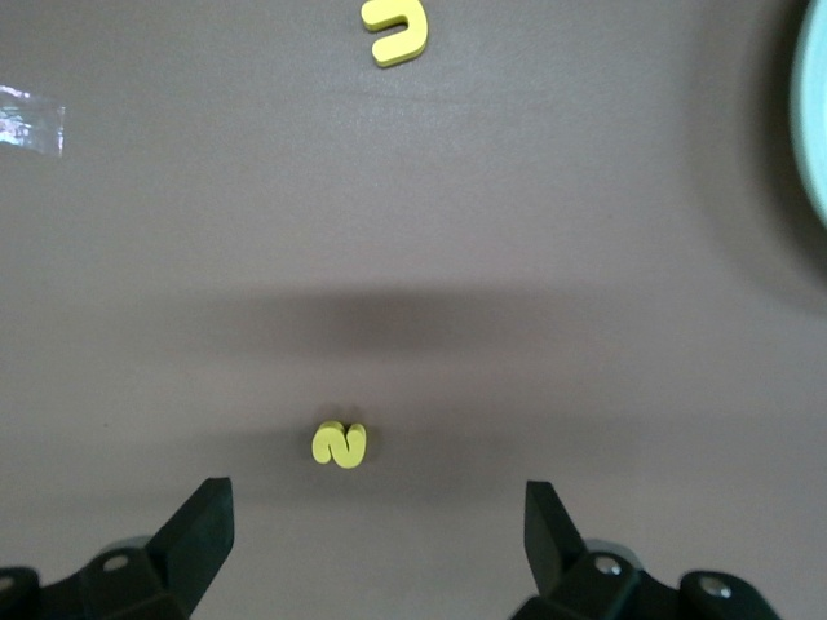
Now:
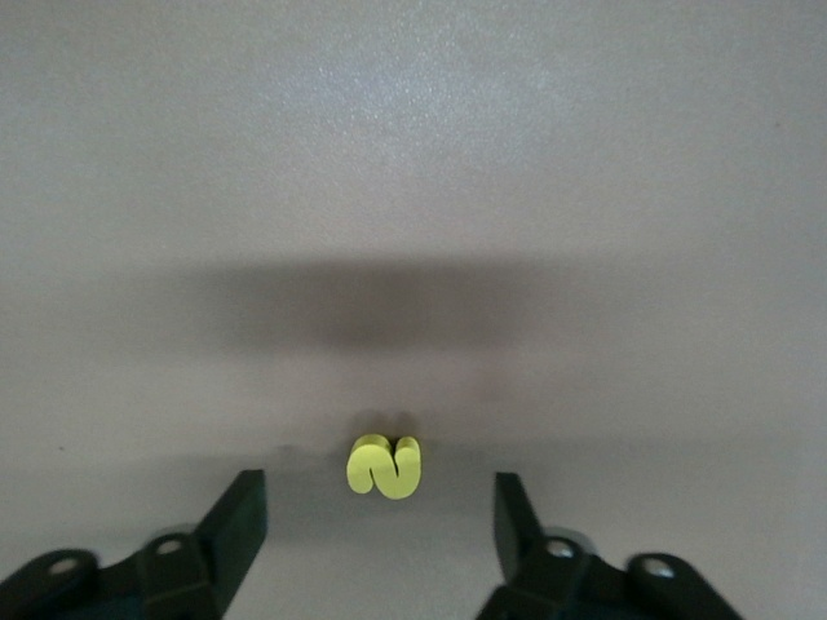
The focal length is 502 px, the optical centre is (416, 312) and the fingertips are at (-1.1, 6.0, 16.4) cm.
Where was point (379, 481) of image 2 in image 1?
[336, 454]
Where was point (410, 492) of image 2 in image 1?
[357, 463]
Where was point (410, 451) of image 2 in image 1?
[358, 433]
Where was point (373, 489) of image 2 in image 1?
[331, 460]
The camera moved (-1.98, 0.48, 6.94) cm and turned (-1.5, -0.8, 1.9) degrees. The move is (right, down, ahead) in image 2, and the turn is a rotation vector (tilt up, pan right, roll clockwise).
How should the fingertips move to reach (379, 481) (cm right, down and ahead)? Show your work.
In image 1: (336, 454)
Lens distortion: small
Corrected for the turn = (336, 454) rotated by (1.5, 0.8, -1.9) degrees = (348, 442)
Disparity in y = 442 − 481 = -39 px
Pixels from centre = 442 − 312 = 130 px
Depth = (focal length × move down − pixels from centre × move ahead) ÷ disparity = (502 × 0.48 − 130 × 6.94) ÷ (-39) = (240.96 − 902.2) ÷ (-39) = -661.24 ÷ (-39) = 17.0 cm
Right of the camera = (x − centre x) × depth ÷ focal length = (379 − 416) × 17.0 ÷ 502 = -1.3 cm
Down from the camera = (y − centre y) × depth ÷ focal length = (481 − 312) × 17.0 ÷ 502 = 5.7 cm
Offset = (right, down, depth) − fingertips = (-1.3, 5.7, 17.0) − (-1.1, 6.0, 16.4) = (-0.2, -0.3, 0.6) cm
Would the fingertips close on that exact spot? maybe
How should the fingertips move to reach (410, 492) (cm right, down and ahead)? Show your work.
In image 1: (357, 463)
Lens distortion: small
Corrected for the turn = (357, 463) rotated by (1.5, 0.8, -1.9) degrees = (369, 450)
Disparity in y = 450 − 492 = -42 px
Pixels from centre = 450 − 312 = 138 px
Depth = (focal length × move down − pixels from centre × move ahead) ÷ disparity = (502 × 0.48 − 138 × 6.94) ÷ (-42) = (240.96 − 957.72) ÷ (-42) = -716.76 ÷ (-42) = 17.1 cm
Right of the camera = (x − centre x) × depth ÷ focal length = (410 − 416) × 17.1 ÷ 502 = -0.2 cm
Down from the camera = (y − centre y) × depth ÷ focal length = (492 − 312) × 17.1 ÷ 502 = 6.1 cm
Offset = (right, down, depth) − fingertips = (-0.2, 6.1, 17.1) − (-1.1, 6.0, 16.4) = (0.9, 0.1, 0.7) cm
Would the fingertips close on that exact spot? maybe
